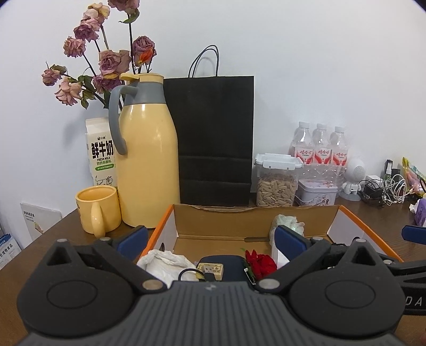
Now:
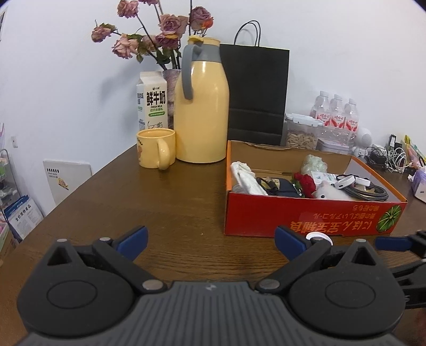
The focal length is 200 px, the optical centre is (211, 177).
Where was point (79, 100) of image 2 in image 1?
[46, 144]
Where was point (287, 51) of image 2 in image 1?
[252, 77]
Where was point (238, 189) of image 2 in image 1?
hidden
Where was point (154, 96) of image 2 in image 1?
[99, 147]
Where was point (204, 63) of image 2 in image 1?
[143, 106]
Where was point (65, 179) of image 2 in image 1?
[40, 224]
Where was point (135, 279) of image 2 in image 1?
on the gripper
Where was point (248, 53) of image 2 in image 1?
[204, 86]
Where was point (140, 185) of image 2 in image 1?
hidden
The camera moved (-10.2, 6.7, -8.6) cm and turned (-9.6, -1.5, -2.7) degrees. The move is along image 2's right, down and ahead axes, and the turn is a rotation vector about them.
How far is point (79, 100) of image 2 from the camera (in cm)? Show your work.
Match in image 1: (46, 144)
Lens distortion: too large to triangulate
Depth: about 71.1 cm
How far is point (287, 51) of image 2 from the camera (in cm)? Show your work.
Match in image 1: (252, 77)
Lens distortion: too large to triangulate
Depth: about 45.6 cm
